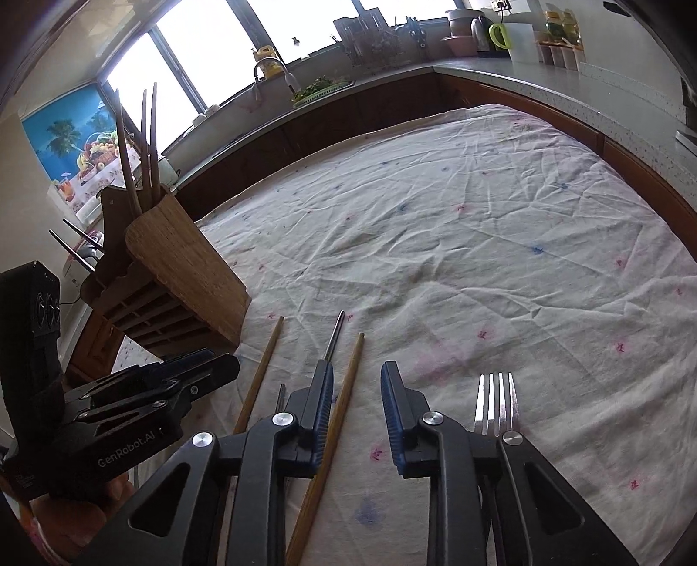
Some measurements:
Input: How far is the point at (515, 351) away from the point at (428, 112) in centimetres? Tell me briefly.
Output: Somewhere around 115.6 centimeters.
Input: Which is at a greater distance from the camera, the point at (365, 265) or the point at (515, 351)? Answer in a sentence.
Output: The point at (365, 265) is more distant.
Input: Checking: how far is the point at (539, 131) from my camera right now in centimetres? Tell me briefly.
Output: Somewhere near 24.8 centimeters.
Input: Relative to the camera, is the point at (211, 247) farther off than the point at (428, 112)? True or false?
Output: false
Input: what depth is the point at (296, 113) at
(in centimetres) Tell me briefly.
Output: About 93.1 centimeters.
